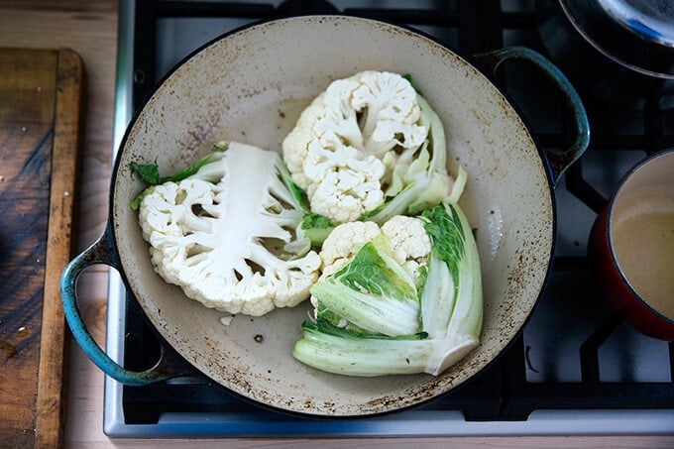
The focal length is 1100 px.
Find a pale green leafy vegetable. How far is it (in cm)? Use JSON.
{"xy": [398, 308], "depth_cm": 73.7}
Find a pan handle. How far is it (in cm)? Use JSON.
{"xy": [78, 324], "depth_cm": 70.0}
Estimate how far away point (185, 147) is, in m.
0.806
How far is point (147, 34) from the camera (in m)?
0.819
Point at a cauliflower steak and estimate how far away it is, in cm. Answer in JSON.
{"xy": [231, 233], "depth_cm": 77.1}
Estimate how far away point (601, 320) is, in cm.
80.8
